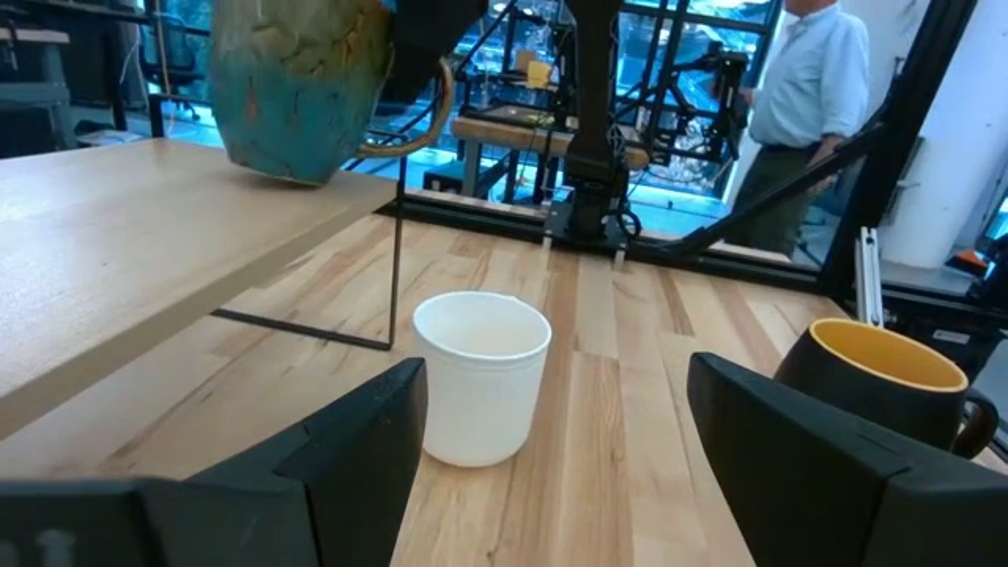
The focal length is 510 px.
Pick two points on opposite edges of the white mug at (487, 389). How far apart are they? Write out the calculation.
Actual span ≈ 11.3 cm
Opposite edges: (478, 292), (494, 463)
Span in the image = √((494 − 478)² + (463 − 292)²) = 172 px
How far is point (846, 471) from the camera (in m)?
0.063
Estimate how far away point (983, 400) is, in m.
0.331
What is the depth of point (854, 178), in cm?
72.7
